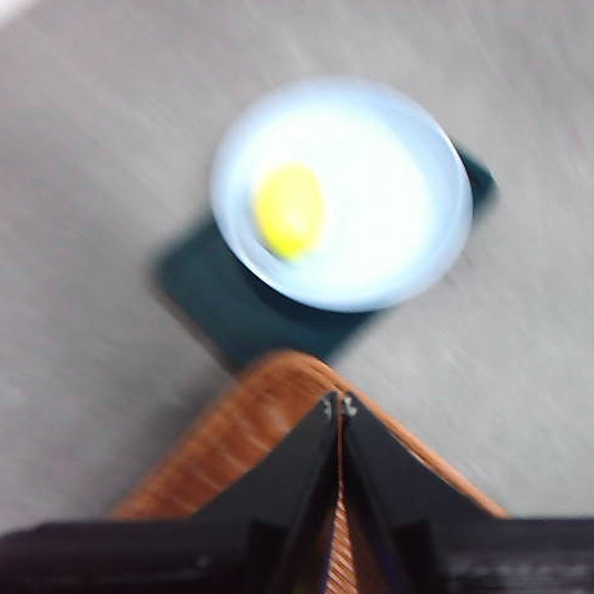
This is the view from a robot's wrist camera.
- Where along the depth axis is the lemon, counting from the camera?
Options: 16.8 inches | 11.3 inches
- 16.8 inches
- Compared to 3 inches, is the lemon wider?
Options: Yes | No
- No
